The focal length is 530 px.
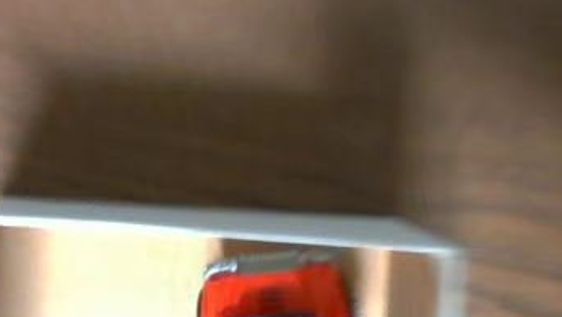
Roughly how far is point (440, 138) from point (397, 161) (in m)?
0.02

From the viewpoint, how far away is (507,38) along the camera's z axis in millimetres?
250

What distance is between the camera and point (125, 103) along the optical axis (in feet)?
0.84

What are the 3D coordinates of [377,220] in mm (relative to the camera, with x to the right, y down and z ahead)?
(46, 29, 247)

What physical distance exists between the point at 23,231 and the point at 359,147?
16.4 cm

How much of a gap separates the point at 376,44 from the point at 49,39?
154 millimetres

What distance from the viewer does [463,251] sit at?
24.4 cm

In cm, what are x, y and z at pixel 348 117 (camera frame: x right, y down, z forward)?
(3.2, -1.9, 25.0)

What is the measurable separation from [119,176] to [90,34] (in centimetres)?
6.8

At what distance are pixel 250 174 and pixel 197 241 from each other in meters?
0.04

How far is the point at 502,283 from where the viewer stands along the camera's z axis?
0.795ft

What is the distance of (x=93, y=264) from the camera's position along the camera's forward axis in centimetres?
25.1

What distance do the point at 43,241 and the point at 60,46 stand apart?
92 mm

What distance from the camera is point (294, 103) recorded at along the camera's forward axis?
0.25 meters

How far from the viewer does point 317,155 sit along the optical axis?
0.25 metres

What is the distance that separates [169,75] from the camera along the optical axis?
0.26m

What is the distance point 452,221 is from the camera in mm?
245

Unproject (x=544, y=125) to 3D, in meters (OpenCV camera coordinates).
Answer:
(0.126, -0.016, 0.246)
